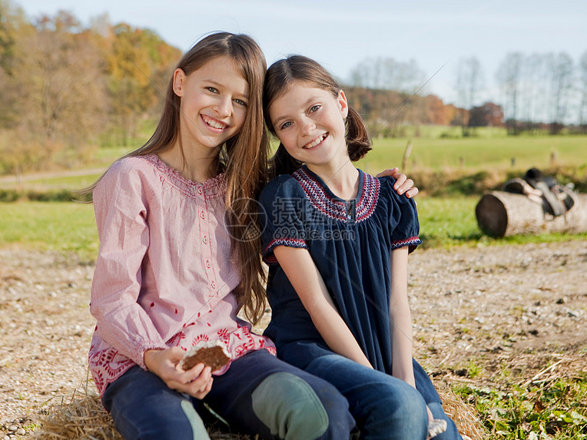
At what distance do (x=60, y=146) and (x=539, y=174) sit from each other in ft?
106

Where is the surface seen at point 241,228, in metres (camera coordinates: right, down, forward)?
(-0.24, 0.04, 2.49)

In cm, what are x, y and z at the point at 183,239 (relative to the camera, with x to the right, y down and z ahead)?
(-47, 8, 229)

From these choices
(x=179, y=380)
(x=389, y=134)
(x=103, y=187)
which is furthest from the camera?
(x=389, y=134)

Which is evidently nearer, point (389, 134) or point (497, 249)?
point (497, 249)

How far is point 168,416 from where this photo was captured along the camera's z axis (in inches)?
69.7

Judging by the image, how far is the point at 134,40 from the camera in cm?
6165

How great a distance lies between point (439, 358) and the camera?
3.70 m

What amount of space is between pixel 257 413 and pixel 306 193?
0.97 meters

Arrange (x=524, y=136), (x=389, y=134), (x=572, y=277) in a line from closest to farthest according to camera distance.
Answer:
1. (x=572, y=277)
2. (x=389, y=134)
3. (x=524, y=136)

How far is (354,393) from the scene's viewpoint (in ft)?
6.36

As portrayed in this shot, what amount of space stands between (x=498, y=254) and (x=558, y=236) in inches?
72.6

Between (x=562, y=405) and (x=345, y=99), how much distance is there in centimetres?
206

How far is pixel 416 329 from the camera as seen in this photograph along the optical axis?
427cm

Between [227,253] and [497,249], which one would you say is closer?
[227,253]

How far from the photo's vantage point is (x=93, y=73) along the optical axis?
4151cm

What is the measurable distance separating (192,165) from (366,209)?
2.76 feet

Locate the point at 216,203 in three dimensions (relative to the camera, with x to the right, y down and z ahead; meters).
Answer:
(-0.36, -0.07, 2.47)

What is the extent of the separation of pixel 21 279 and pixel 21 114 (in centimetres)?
3841

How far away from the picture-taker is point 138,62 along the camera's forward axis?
52.8m

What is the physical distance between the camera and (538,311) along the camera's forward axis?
15.1 ft

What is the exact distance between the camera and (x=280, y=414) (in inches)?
71.9

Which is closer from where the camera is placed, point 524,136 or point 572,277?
point 572,277
